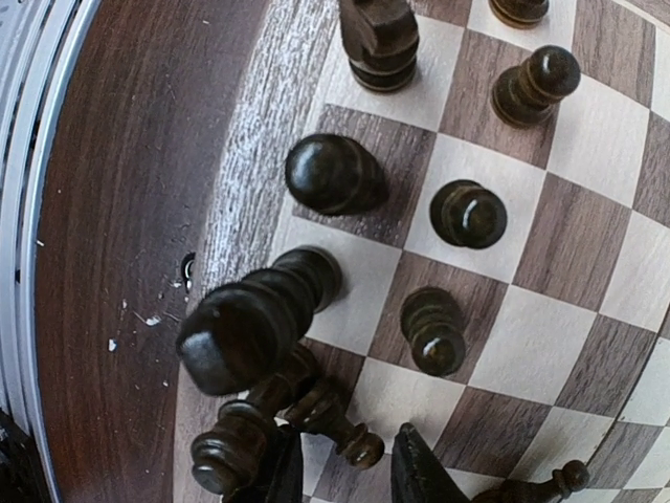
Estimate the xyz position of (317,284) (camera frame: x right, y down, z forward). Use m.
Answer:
(-0.005, 0.008, 0.079)

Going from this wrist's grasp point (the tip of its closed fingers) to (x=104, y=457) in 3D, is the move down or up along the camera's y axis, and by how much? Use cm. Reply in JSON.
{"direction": "down", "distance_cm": 7.1}

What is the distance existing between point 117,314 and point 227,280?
0.080 meters

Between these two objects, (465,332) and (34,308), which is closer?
(465,332)

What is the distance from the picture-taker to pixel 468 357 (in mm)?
89

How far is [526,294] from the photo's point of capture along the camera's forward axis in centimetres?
8.4

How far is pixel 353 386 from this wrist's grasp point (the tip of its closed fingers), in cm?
1.6

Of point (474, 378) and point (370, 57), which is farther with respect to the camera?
point (474, 378)

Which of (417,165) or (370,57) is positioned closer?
(370,57)

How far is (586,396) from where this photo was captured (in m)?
0.084

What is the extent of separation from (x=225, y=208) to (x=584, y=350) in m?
0.110

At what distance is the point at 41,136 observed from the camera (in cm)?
13.0

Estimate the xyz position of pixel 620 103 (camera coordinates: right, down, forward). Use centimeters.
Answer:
(7.7, -4.0, 7.1)

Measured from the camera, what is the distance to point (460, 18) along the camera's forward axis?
3.00 inches

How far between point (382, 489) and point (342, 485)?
0.013 metres

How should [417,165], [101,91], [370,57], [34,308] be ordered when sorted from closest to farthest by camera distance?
[370,57] < [417,165] < [101,91] < [34,308]

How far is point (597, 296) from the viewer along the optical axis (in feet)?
0.263

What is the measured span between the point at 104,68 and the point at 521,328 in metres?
0.188

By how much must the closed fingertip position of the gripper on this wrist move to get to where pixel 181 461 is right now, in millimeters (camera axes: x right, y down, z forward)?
(-63, 28, 19)

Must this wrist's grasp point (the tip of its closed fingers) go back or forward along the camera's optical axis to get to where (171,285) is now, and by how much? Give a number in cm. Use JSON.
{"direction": "forward", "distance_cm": 3.6}

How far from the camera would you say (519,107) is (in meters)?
0.069

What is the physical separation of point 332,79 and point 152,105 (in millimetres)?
81

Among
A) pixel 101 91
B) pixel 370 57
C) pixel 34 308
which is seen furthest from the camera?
pixel 34 308

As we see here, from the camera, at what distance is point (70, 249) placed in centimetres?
13.6

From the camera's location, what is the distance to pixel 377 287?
0.090 metres

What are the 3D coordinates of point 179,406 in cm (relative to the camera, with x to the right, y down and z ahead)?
(-5.6, 5.4, 10.6)

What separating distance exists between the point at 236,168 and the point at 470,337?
7.7 cm
